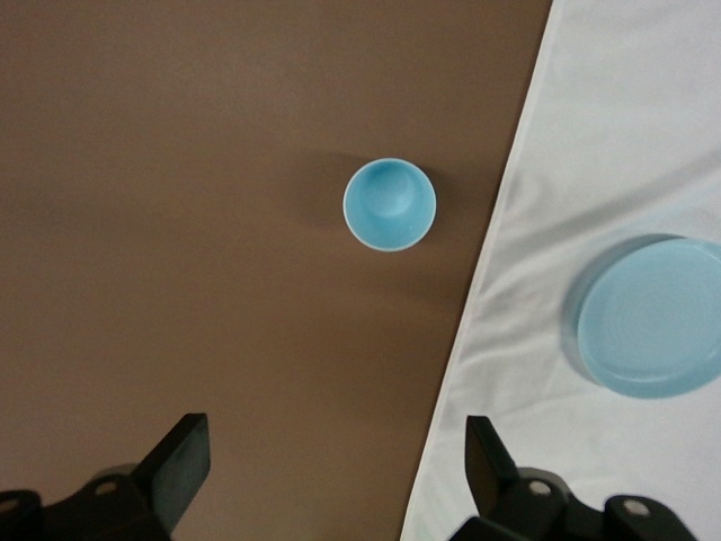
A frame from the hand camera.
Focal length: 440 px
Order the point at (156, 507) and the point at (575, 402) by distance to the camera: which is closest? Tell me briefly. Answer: Looks like the point at (156, 507).
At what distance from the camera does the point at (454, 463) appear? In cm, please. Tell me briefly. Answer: It's about 54.2 cm away.
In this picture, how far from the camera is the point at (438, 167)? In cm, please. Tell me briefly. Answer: Its depth is about 43.1 cm.
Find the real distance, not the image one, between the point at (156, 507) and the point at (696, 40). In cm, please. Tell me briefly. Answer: Roughly 52.4 cm in a straight line.
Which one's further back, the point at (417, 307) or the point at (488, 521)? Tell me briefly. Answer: The point at (417, 307), I'd say.
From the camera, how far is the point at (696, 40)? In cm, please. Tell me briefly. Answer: Depth: 38.9 cm.
